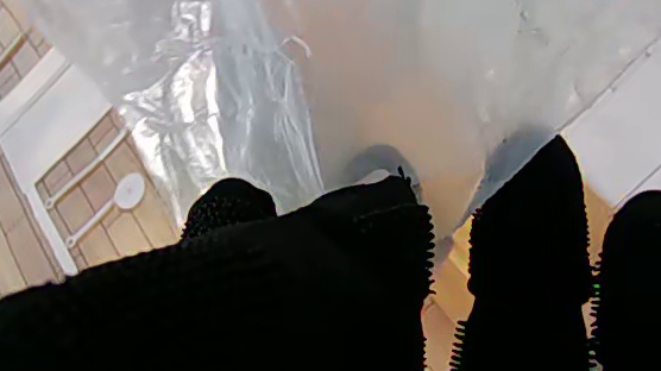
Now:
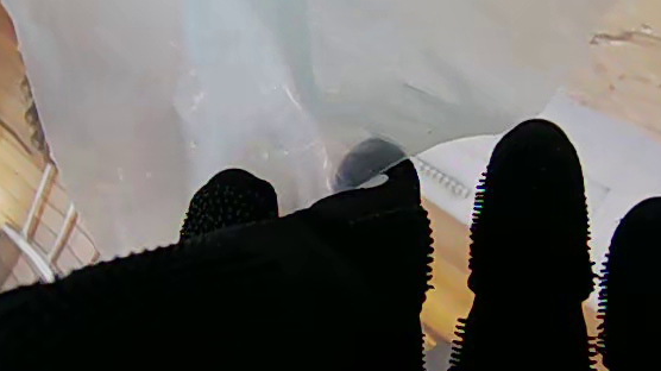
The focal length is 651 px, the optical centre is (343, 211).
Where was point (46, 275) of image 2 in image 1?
out of view
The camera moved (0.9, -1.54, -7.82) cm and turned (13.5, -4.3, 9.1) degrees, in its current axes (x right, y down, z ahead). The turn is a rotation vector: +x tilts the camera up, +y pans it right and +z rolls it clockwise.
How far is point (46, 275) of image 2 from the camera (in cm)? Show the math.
In image 1: out of view, so can't triangulate
Depth by eye ≈ 78.7 cm
